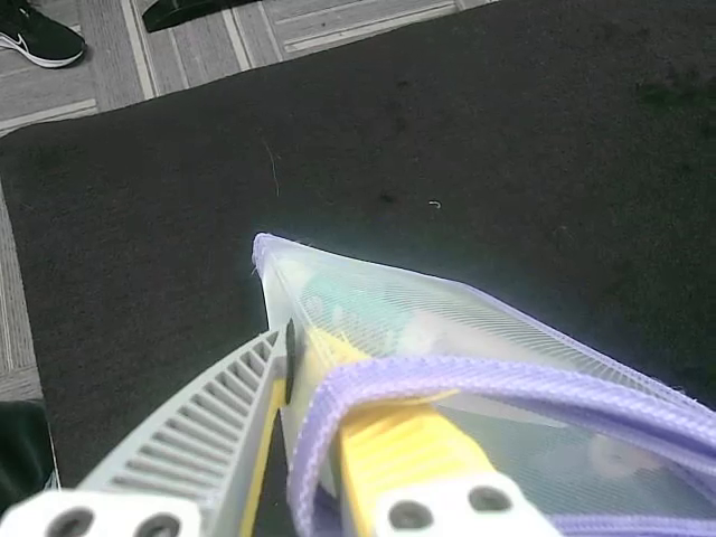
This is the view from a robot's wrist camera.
Checking the spot at pixel (x=132, y=332) against the floor at (x=168, y=45), the one with less depth is the spot at pixel (x=132, y=332).
Between the spot at pixel (x=679, y=322) and the spot at pixel (x=143, y=29), the one that lies farther from the camera is the spot at pixel (x=143, y=29).
Measured from the camera, the spot at pixel (x=157, y=228) is 0.32 m away.
The distance from the camera to the spot at pixel (x=142, y=347) is 0.29 m.
The floor at (x=168, y=45) and the spot at pixel (x=132, y=332) are 1.03 m apart.
In this image, the depth of the spot at pixel (x=454, y=204) is roughly 0.33 m.
The spot at pixel (x=99, y=346) is at a depth of 0.29 m.
